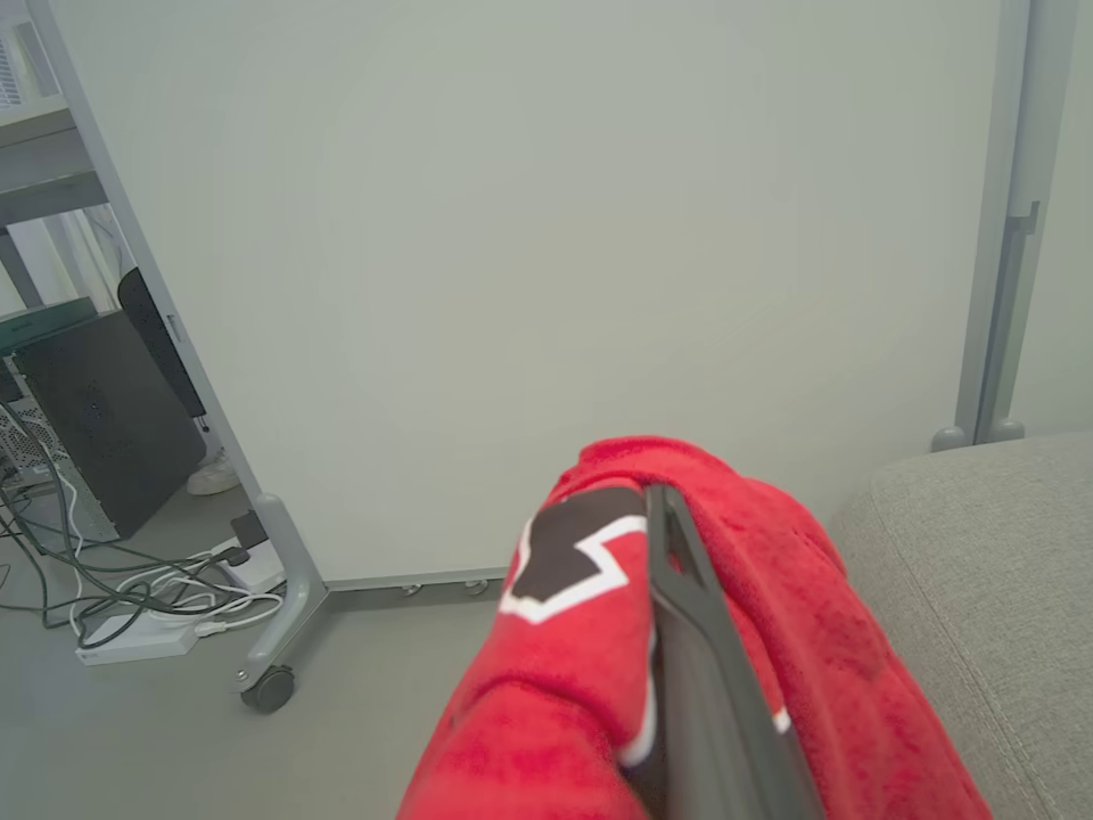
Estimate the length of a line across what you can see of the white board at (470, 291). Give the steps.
Physical span ~ 92.7 cm
Edges: (170, 291), (969, 291)
Span in pixels = 969 - 170 = 799 px
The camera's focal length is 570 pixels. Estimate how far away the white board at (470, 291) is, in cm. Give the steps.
Distance = focal length * physical span / span in pixels = 570 * 92.7 / 799 = 66.1 cm
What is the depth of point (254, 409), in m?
0.721
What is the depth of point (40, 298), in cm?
117.7
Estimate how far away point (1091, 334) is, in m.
0.647
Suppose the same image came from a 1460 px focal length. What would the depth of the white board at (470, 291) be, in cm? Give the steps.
Distance = focal length * physical span / span in pixels = 1460 * 92.7 / 799 = 169.4 cm
